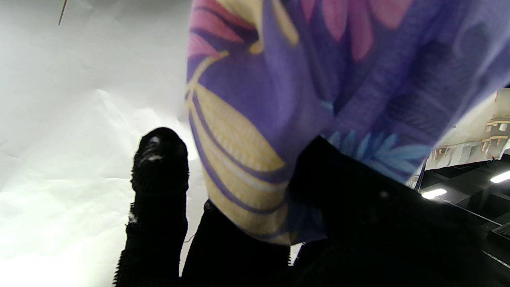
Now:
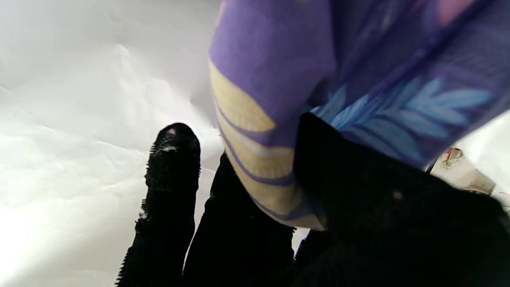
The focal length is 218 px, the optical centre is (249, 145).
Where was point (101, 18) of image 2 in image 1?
[75, 71]
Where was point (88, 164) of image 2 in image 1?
[104, 201]
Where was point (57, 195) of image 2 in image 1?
[85, 234]
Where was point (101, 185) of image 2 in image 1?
[121, 216]
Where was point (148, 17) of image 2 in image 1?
[116, 56]
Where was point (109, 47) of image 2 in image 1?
[89, 94]
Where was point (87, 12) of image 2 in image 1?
[60, 69]
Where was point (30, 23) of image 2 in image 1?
[16, 95]
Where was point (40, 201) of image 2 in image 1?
[72, 243]
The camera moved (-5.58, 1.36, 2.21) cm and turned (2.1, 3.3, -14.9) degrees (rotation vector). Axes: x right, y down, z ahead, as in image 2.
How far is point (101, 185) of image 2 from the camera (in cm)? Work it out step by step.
In image 1: (121, 216)
Lens distortion: small
Corrected for the turn = (121, 216) rotated by (-2.1, -3.3, 14.9) degrees = (86, 189)
Disparity in x = 86 − 101 = -15 px
Pixels from centre = 86 − 249 = -163 px
Depth = (focal length × move right − pixels from centre × move ahead) ÷ disparity = (218 × (-5.58) − (-163) × 2.21) ÷ (-15) = (-1216.44 − (-360.23)) ÷ (-15) = -856.21 ÷ (-15) = 57.1 cm
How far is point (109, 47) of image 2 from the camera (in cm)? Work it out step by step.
In image 1: (89, 94)
Lens distortion: small
Corrected for the turn = (89, 94) rotated by (-2.1, -3.3, 14.9) degrees = (89, 58)
Disparity in x = 89 − 109 = -20 px
Pixels from centre = 89 − 249 = -160 px
Depth = (focal length × move right − pixels from centre × move ahead) ÷ disparity = (218 × (-5.58) − (-160) × 2.21) ÷ (-20) = (-1216.44 − (-353.6)) ÷ (-20) = -862.84 ÷ (-20) = 43.1 cm
